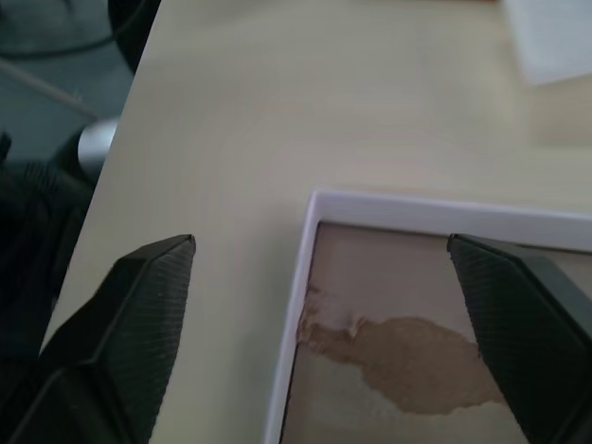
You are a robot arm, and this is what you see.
- farthest of pixel <172, 239> and pixel <522, 340>: pixel <172, 239>
- farthest of pixel <270, 253> and pixel <265, 427>: pixel <270, 253>
- farthest of pixel <545, 279> and pixel <458, 343>: pixel <458, 343>
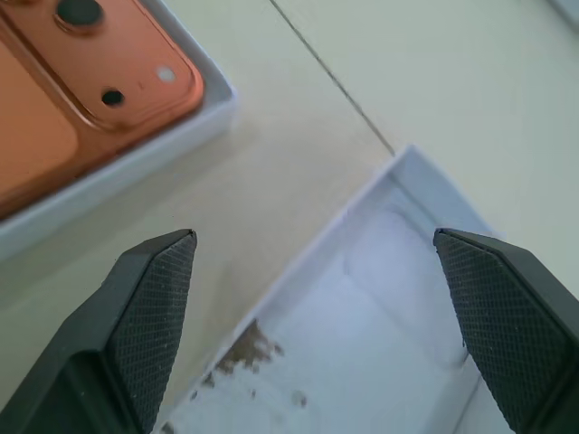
- farthest of pixel <276, 52> and pixel <116, 271>: pixel <276, 52>
- farthest of pixel <153, 136> and pixel <453, 192>: pixel <453, 192>
- farthest of pixel <74, 88> and pixel <131, 343>: pixel <74, 88>
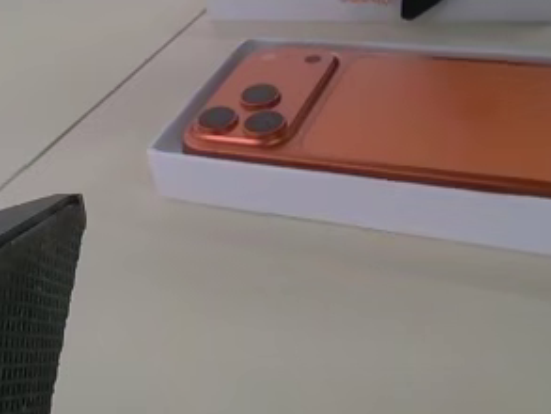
- farthest of pixel <303, 85> and pixel <49, 98>: pixel <49, 98>
- farthest of pixel <328, 74> and pixel <8, 381>: pixel <328, 74>
- farthest of pixel <409, 303> and pixel <49, 95>: pixel <49, 95>
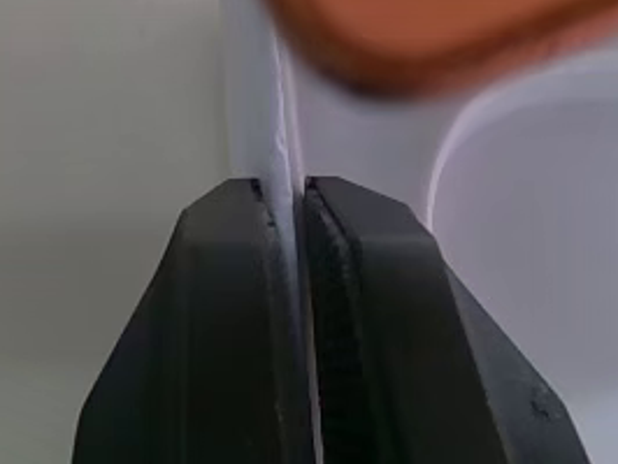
- farthest of pixel <502, 441> and pixel <189, 107>: pixel <189, 107>
- farthest of pixel <261, 295> and pixel <417, 161>: pixel <417, 161>
- farthest of pixel <91, 91> and pixel <231, 358>: pixel <91, 91>
